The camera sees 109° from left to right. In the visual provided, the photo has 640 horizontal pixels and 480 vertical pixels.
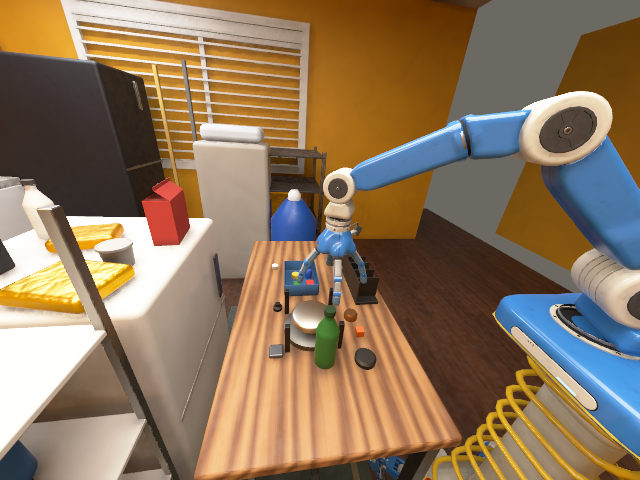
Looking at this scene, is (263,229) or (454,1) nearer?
(263,229)

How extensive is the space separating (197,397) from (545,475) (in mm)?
1169

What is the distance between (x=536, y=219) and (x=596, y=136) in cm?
439.5

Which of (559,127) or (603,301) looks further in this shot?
(603,301)

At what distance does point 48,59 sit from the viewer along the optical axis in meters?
1.675

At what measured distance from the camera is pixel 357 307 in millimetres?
954

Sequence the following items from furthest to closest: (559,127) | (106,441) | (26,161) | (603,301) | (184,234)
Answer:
(26,161) > (184,234) > (106,441) > (603,301) > (559,127)

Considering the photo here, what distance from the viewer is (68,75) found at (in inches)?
67.98

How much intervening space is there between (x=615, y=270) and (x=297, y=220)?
1.820 metres

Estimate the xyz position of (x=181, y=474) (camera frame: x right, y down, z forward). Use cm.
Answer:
(-57.9, 98.0, 96.2)

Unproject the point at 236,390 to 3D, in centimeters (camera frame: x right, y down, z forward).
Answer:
(-22.7, 40.9, 62.5)

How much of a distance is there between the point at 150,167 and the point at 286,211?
5.258 ft

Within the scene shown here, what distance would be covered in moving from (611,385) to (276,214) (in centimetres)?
201.8

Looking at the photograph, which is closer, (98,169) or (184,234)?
(184,234)

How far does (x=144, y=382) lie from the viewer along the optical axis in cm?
70.0

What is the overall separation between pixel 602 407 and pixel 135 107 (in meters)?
3.206

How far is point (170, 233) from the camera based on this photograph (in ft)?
2.912

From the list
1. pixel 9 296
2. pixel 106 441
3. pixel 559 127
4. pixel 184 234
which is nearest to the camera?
pixel 559 127

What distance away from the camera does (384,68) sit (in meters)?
2.668

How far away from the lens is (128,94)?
2075mm

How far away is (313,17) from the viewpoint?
2.385 meters

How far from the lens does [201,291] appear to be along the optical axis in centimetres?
102.9

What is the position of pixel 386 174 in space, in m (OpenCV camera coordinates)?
(0.128, -0.126, 0.444)
